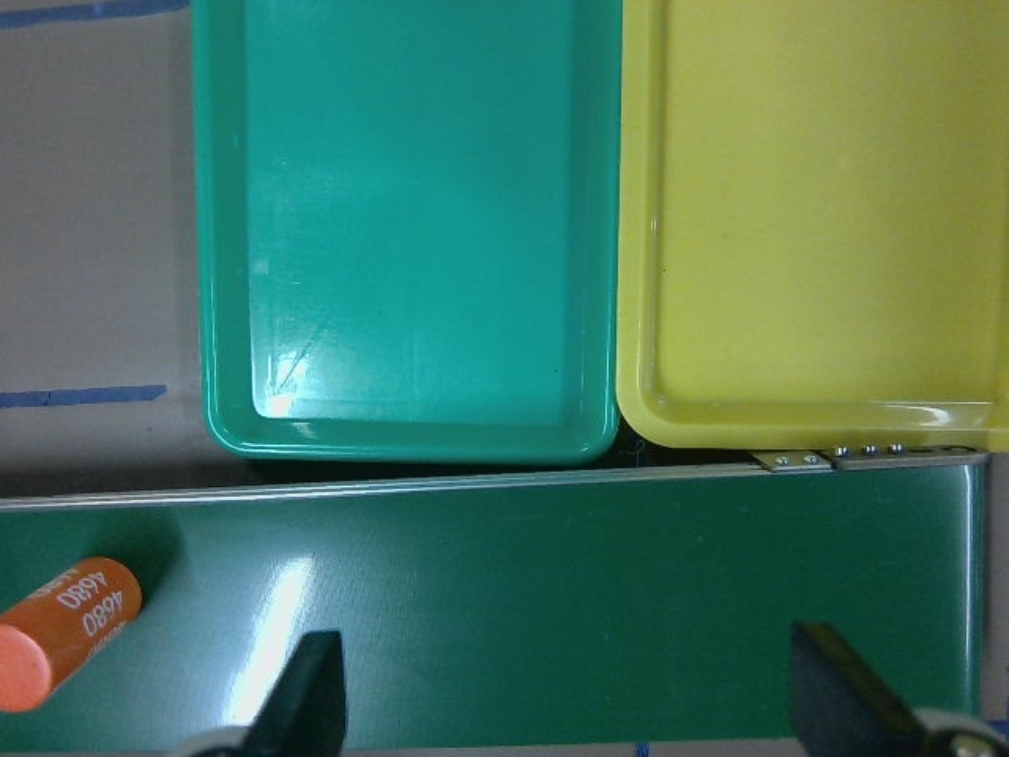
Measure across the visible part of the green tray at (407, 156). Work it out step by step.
Real span ≈ 24.9 cm
Edges: (199, 231), (615, 231)
Span in the image = 615 − 199 = 416 px
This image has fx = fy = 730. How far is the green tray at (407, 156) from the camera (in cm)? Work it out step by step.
Distance = focal length × real span / span in the image = 730 × 24.9 / 416 = 43.7 cm
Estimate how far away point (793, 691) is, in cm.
14.4
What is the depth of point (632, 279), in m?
0.42
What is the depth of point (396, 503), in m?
0.40
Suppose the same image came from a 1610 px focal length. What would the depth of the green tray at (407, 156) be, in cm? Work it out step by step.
Distance = focal length × real span / span in the image = 1610 × 24.9 / 416 = 96.4 cm
